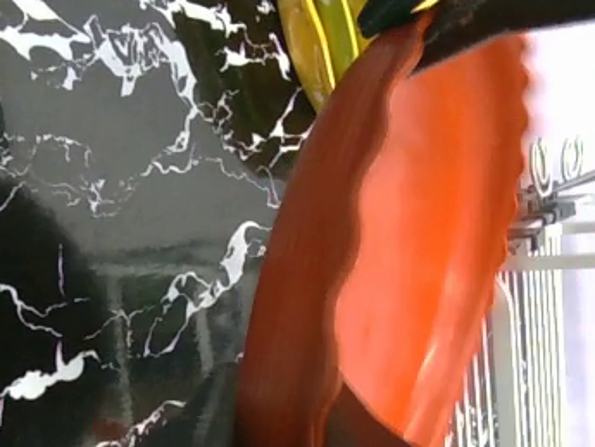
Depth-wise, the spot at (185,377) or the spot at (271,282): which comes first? The spot at (271,282).
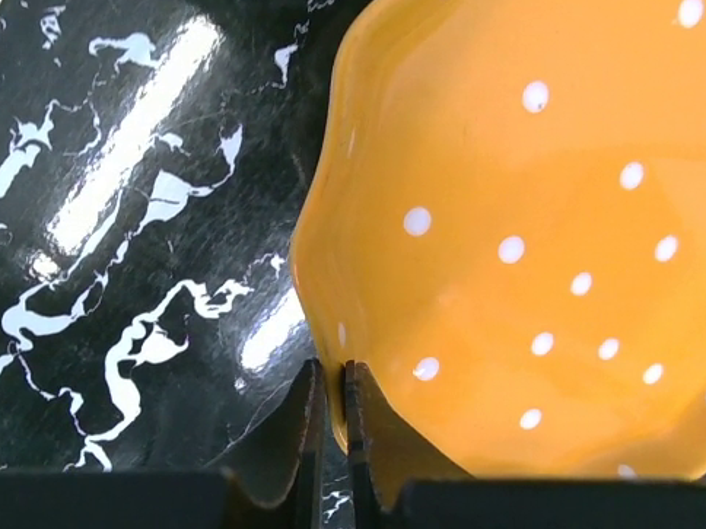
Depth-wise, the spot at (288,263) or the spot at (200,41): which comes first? The spot at (200,41).
